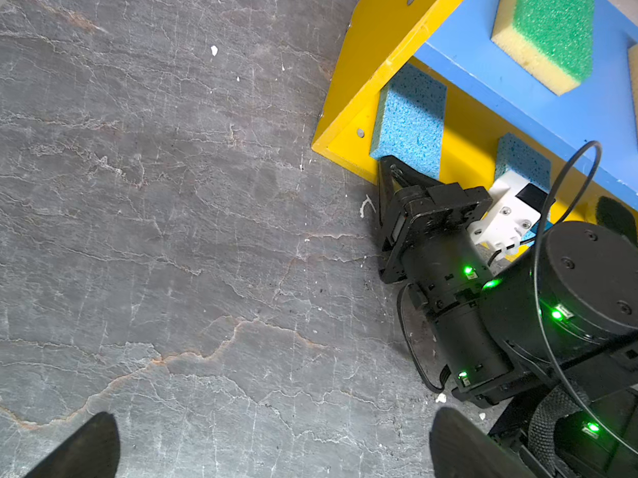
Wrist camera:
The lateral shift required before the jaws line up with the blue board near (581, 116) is 23.7 cm to the right.
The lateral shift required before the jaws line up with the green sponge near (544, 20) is 18.9 cm to the right.
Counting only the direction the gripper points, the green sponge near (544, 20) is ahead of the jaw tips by 21.1 cm.
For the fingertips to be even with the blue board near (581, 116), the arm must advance 20.9 cm.
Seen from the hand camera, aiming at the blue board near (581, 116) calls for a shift up.
